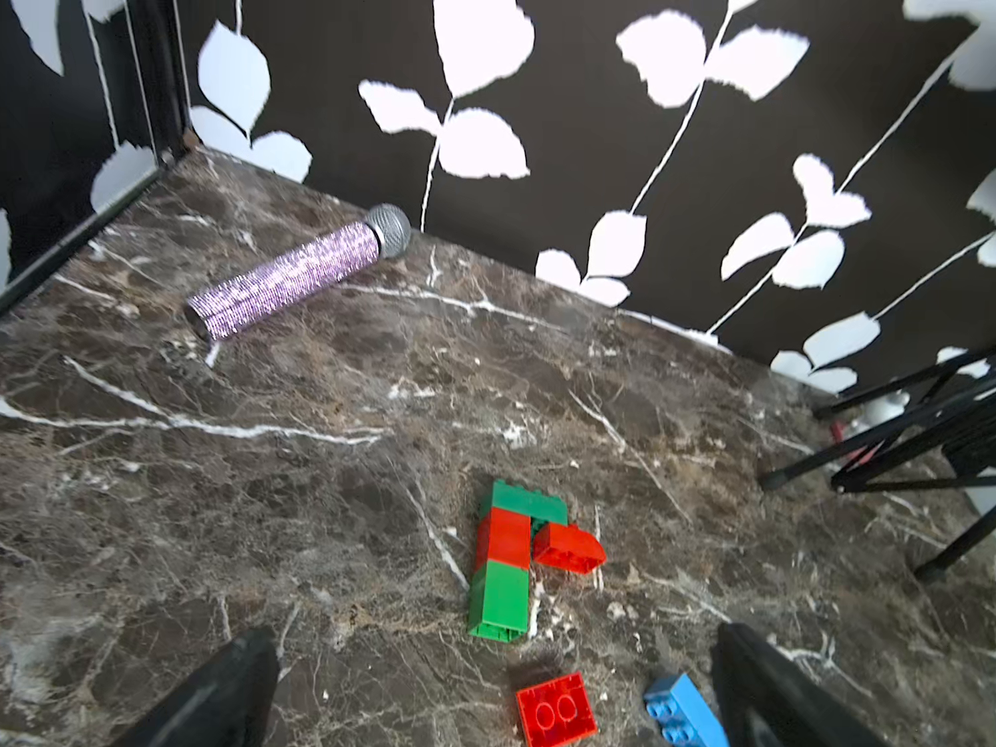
In which direction, rightward or leftward from the camera, would a sideways sweep of the green brick @ (500, 582) bring it into contact with the sequinned microphone? leftward
To centre the sequinned microphone, which direction would be counterproductive to pan, left or right? right
